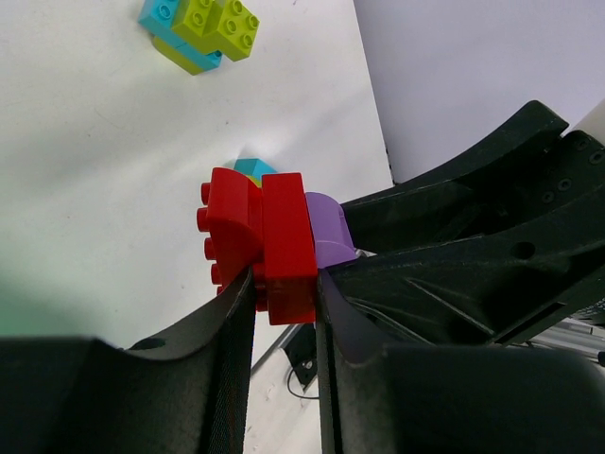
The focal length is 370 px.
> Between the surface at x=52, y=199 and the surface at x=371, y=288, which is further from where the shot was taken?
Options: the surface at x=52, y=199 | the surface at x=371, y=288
the surface at x=52, y=199
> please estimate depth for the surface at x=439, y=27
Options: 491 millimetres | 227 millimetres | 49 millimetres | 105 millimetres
491 millimetres
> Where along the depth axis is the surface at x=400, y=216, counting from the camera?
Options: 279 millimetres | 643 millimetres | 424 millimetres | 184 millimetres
184 millimetres
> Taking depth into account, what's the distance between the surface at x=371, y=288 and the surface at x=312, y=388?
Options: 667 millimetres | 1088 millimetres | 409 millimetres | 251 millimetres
409 millimetres
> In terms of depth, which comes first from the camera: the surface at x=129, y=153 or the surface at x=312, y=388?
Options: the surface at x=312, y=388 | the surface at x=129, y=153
the surface at x=129, y=153
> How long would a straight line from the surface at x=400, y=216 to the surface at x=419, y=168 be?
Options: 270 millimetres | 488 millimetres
488 millimetres
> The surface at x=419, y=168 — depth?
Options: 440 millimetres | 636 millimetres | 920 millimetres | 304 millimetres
636 millimetres
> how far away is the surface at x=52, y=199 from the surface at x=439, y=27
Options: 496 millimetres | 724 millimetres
496 millimetres
